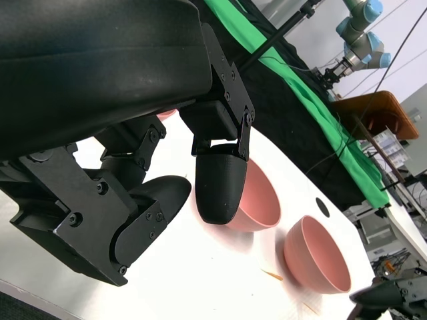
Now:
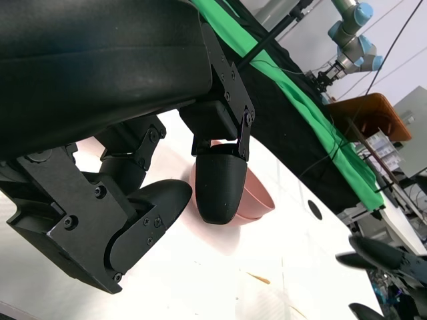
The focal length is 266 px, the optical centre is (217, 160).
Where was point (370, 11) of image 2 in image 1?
[380, 8]
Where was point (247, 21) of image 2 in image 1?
[255, 17]
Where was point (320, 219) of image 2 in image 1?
[328, 216]
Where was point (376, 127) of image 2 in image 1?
[384, 125]
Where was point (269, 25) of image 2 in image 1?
[275, 20]
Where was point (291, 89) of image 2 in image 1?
[298, 85]
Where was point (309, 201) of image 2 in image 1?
[317, 198]
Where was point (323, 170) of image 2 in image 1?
[329, 167]
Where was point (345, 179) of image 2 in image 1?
[352, 177]
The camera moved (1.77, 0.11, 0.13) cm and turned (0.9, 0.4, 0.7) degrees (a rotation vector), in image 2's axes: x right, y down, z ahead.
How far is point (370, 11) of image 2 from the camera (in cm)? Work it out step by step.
Match in image 1: (380, 8)
Lens distortion: small
Without the rotation = (380, 8) rotated by (-0.9, -0.4, -0.7) degrees = (374, 12)
Disparity in x = 374 - 370 = 4 px, too small to triangulate
Depth ≈ 113.2 cm
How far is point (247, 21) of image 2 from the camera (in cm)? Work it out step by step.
Match in image 1: (255, 17)
Lens distortion: small
Without the rotation = (255, 17) rotated by (-0.9, -0.4, -0.7) degrees = (251, 22)
Disparity in x = 251 - 247 = 4 px, too small to triangulate
Depth ≈ 115.0 cm
